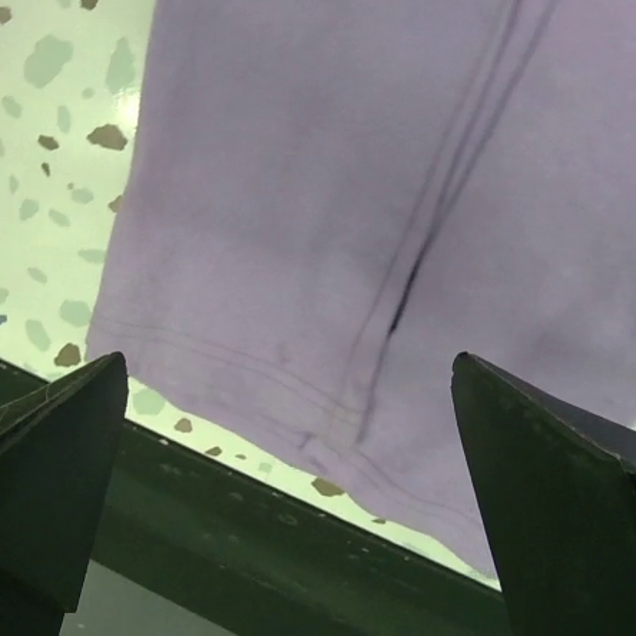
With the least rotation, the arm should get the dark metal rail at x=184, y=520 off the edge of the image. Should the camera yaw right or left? right
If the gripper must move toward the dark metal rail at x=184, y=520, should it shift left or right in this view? left
